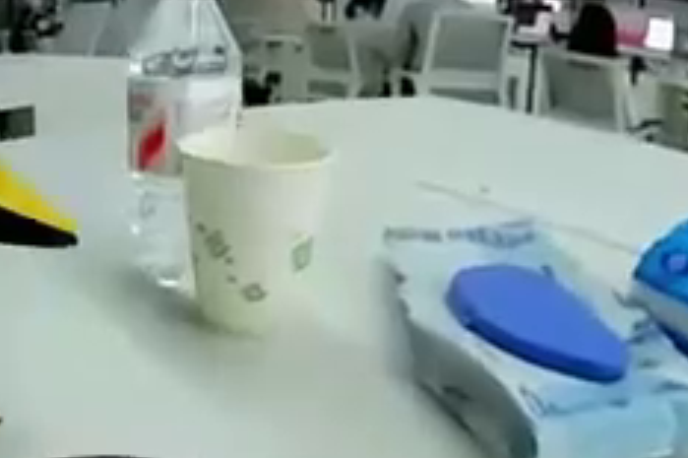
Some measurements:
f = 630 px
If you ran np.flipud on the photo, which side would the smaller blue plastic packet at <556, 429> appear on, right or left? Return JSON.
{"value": "right"}

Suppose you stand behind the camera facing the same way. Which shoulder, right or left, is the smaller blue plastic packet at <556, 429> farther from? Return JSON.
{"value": "left"}

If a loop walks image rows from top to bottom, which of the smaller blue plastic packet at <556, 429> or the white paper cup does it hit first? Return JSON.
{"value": "the white paper cup"}

